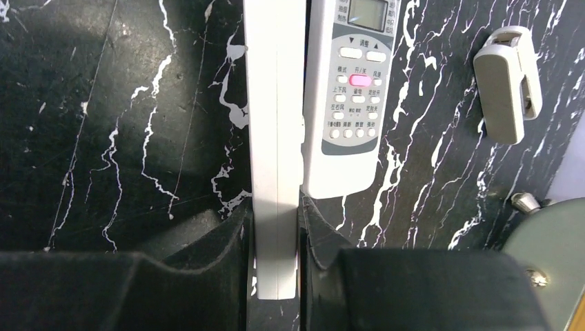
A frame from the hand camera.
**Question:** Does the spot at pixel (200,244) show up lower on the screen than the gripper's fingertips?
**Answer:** yes

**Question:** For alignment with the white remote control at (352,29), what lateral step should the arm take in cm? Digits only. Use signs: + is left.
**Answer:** -3.9

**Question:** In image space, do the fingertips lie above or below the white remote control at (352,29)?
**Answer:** below

